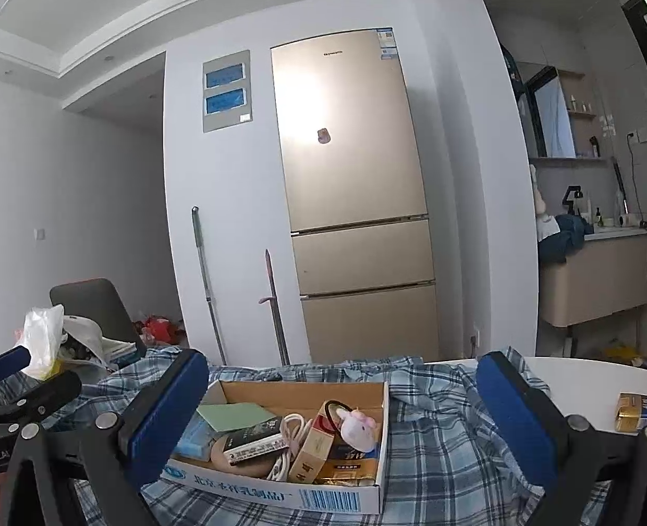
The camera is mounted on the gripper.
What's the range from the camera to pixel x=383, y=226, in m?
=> 1.158 m
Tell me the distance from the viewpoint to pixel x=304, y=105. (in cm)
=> 114.4 cm
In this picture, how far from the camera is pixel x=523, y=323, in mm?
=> 1189 mm
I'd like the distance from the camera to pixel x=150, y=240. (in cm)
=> 321.4 cm
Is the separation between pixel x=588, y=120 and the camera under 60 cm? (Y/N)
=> N
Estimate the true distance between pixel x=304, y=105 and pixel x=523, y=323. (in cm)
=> 129.5 cm
